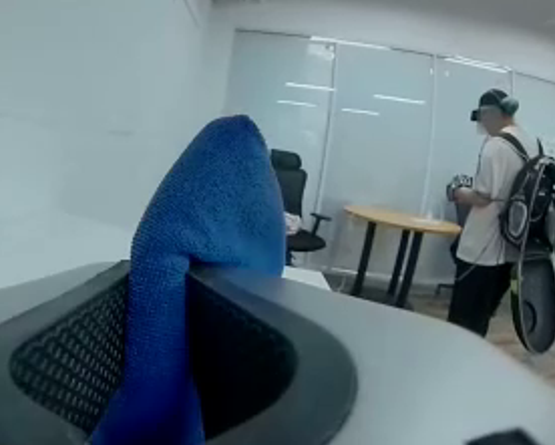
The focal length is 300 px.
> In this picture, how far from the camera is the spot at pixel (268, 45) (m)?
2.7 m
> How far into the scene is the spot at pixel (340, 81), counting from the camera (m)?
2.9 m
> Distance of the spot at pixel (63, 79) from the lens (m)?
0.7 m
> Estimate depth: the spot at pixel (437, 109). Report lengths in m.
3.0 m
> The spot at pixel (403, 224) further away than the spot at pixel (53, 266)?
yes
